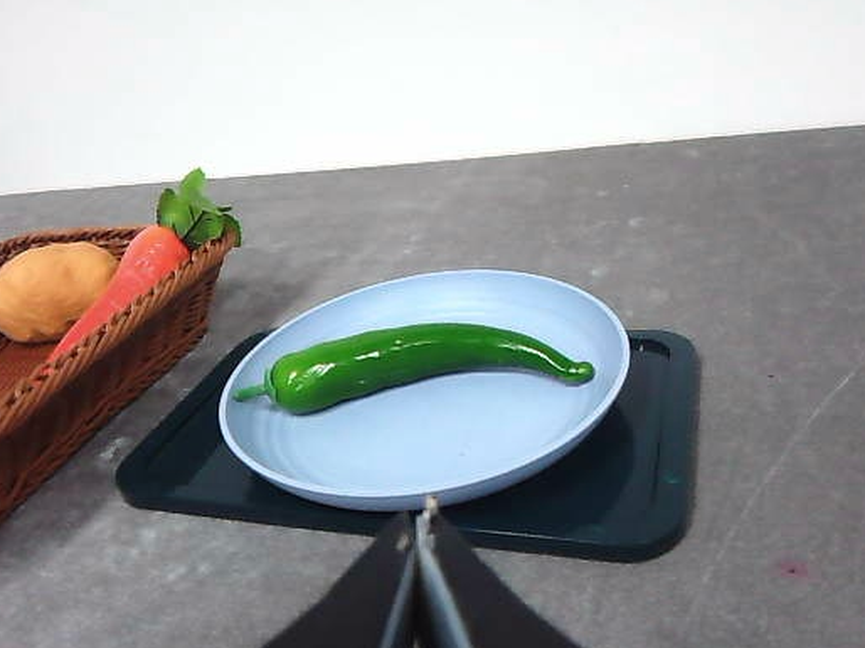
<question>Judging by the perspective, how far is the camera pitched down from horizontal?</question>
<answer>~27 degrees</answer>
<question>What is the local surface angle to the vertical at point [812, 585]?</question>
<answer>~90 degrees</answer>
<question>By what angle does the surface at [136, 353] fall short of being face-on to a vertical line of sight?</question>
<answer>~66 degrees</answer>
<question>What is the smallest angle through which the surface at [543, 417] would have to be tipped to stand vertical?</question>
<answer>~84 degrees</answer>
